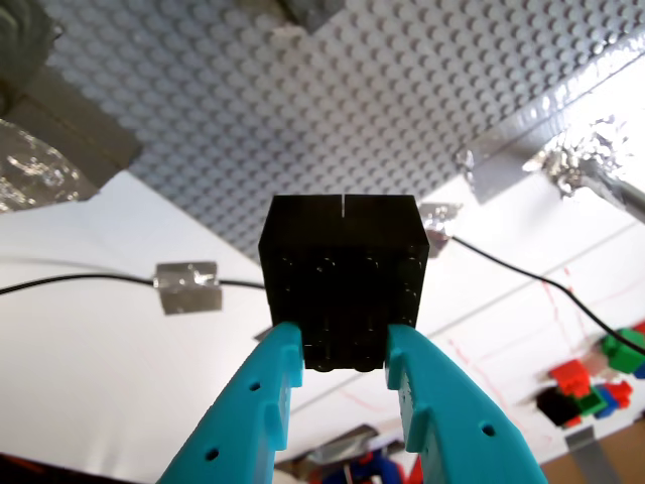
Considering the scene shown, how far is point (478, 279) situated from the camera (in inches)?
11.43

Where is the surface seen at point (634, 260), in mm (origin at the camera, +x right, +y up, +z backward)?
(281, 4, -332)

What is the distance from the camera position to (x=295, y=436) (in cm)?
35.7

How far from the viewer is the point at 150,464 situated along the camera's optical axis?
13.13 inches

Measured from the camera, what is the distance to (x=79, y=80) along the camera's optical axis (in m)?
0.147

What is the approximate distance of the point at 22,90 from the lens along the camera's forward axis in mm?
148

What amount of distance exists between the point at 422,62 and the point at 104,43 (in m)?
0.126

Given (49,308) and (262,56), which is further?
(49,308)

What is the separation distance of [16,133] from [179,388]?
19.0cm

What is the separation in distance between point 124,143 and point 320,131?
88 millimetres

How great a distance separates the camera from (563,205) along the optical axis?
10.25 inches

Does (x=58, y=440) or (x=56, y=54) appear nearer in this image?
(x=56, y=54)

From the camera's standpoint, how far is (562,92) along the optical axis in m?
0.200

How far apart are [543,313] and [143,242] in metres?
0.335

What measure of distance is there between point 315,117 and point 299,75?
0.020 meters

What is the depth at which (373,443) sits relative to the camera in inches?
16.02

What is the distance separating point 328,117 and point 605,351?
1.423 ft

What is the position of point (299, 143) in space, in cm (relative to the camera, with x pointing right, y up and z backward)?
(-0.5, 5.9, -18.3)

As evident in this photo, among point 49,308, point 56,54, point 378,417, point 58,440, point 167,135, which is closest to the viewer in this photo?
point 56,54

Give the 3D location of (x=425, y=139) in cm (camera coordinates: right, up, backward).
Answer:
(5.8, 6.4, -19.2)

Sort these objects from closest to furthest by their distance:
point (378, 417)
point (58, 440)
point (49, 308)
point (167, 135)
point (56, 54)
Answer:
point (56, 54) → point (167, 135) → point (49, 308) → point (58, 440) → point (378, 417)

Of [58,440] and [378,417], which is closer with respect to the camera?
[58,440]

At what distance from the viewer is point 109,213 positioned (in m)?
0.188
